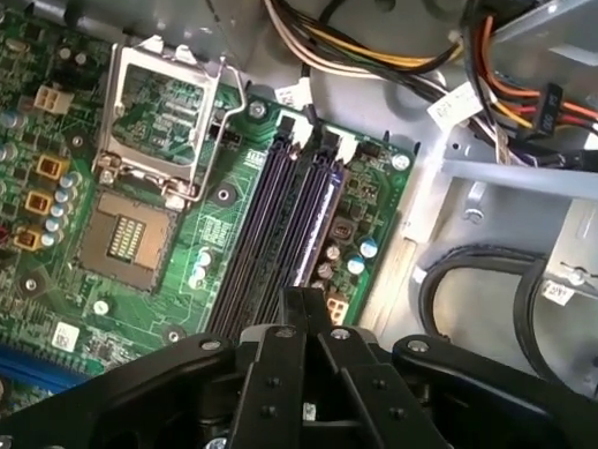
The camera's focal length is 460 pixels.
Input: To set a sponge in the same half of the image as the empty processor socket, should the robot put it in the left or right half?
Output: left
Input: If something were placed exactly halfway between the empty processor socket and the ram, would it appear to the left of the empty processor socket?
Output: no
